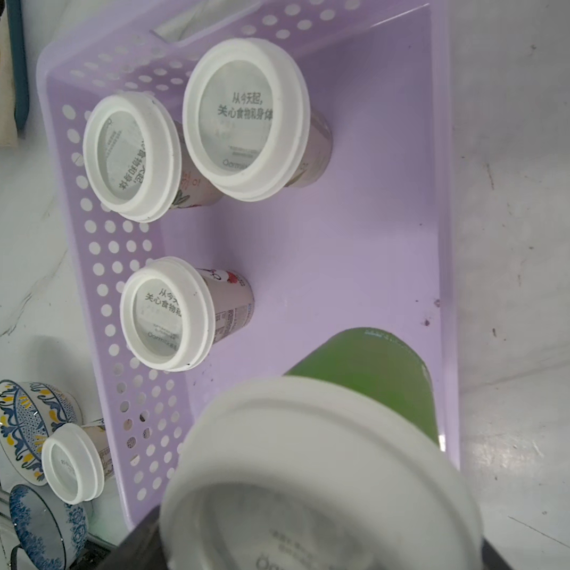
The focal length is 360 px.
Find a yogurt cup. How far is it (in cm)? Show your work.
Pixel: (261, 140)
Edges: (188, 152), (307, 91)
Apparent size = √((307 - 188)² + (152 - 91)²) = 134 px
True size ≈ 6.9 cm
Depth = focal length × true size / apparent size = 360 × 6.9 / 134 = 18.5 cm
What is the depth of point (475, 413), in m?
0.232
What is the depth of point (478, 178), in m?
0.205
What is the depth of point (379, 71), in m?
0.216
